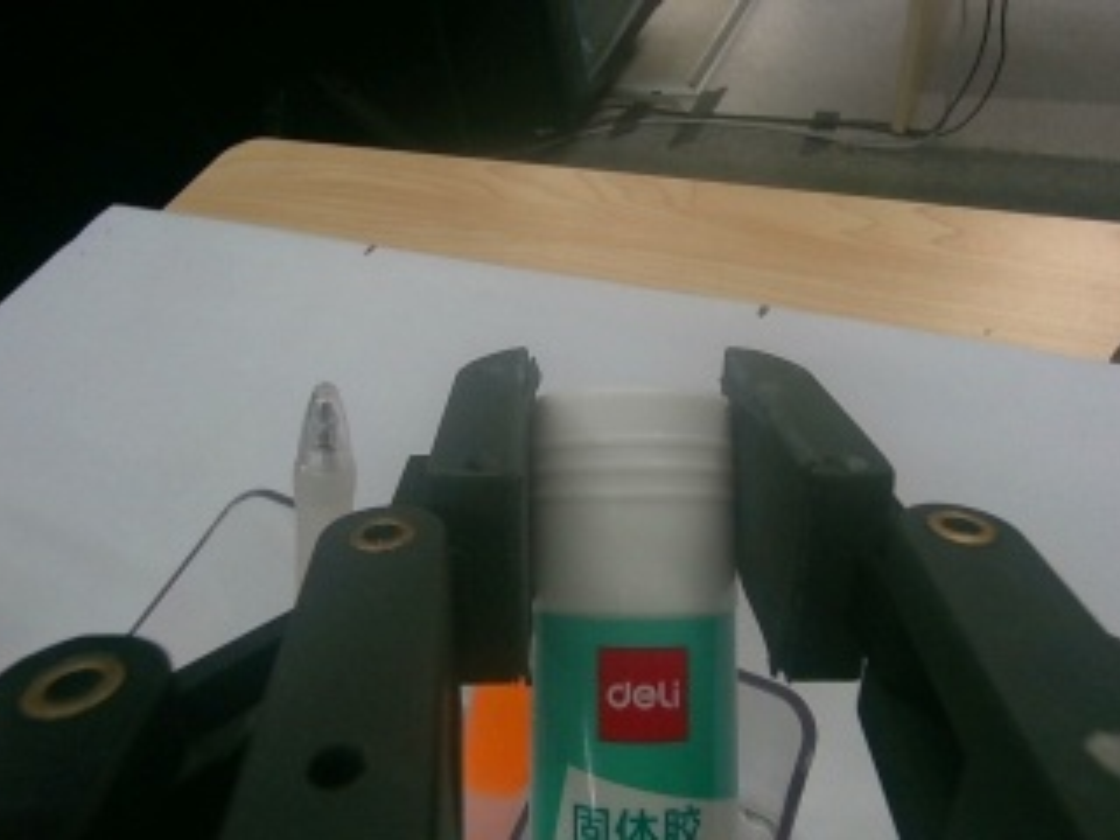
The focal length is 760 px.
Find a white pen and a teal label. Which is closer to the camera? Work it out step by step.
White pen: pixel (323, 453), depth ≈ 14.0 cm
Teal label: pixel (631, 673), depth ≈ 8.6 cm
Comparison: 8.6 < 14.0
Answer: teal label
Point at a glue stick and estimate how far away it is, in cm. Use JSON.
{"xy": [631, 463], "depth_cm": 9.0}
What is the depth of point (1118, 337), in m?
0.292
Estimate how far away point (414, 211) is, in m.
0.434
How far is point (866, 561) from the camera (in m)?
0.076
